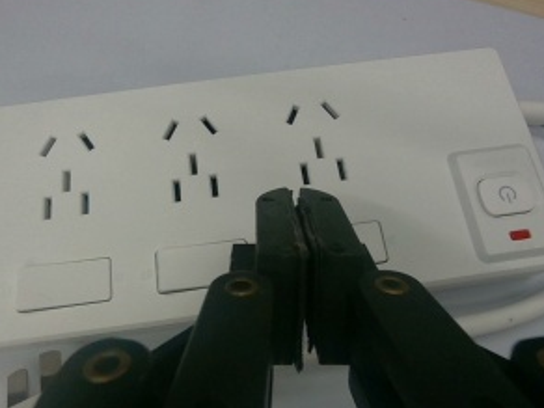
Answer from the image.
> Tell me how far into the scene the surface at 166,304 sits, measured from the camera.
12.4 cm
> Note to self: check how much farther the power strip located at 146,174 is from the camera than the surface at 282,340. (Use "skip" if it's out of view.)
5.9 cm
